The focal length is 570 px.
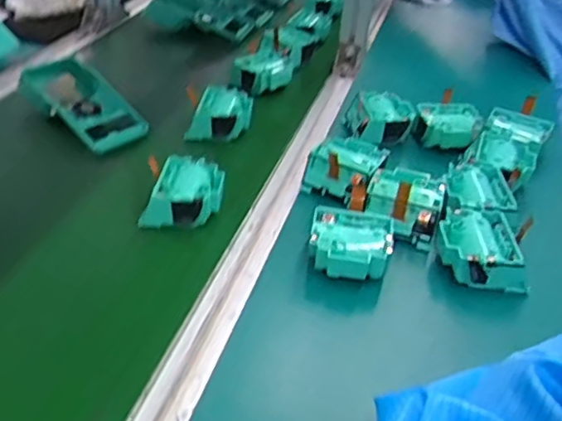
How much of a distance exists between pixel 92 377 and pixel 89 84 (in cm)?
40.8

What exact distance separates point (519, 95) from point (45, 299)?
2.572 ft

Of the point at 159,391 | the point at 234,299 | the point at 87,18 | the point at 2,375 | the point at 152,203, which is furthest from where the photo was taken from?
the point at 87,18

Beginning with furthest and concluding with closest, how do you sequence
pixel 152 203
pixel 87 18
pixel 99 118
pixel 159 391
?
pixel 87 18 → pixel 99 118 → pixel 152 203 → pixel 159 391

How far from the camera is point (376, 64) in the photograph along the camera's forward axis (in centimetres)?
95.5

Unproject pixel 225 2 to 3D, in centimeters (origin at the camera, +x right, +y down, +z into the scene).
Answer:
(-10.3, -38.2, 105.0)

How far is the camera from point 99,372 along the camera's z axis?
81.6cm

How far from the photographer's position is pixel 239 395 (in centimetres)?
71.3

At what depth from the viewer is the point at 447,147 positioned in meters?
0.71

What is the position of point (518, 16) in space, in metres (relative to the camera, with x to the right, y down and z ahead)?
(0.406, -0.333, 0.981)

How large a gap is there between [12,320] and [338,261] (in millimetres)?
515

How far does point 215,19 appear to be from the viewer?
1.02 m

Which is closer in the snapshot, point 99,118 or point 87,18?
point 99,118

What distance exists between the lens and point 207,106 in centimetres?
72.7

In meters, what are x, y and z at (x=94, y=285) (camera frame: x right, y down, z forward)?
(-0.261, 0.105, 0.799)

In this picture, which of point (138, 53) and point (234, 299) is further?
point (138, 53)

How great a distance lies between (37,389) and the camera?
2.603 ft

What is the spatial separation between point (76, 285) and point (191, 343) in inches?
15.62

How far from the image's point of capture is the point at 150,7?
1.02 m

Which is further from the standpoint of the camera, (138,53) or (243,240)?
(138,53)

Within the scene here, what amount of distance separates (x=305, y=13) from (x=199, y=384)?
793 millimetres

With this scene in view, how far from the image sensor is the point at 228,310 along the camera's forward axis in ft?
1.62

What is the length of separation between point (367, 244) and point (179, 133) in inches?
12.62
